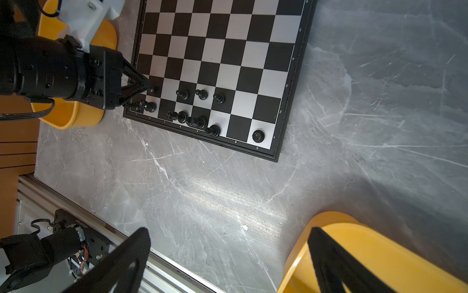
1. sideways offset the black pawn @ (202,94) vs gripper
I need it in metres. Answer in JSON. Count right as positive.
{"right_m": -0.039}
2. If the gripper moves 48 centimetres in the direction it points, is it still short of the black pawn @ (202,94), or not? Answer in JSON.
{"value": false}
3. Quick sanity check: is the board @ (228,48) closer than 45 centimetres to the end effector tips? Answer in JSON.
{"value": true}
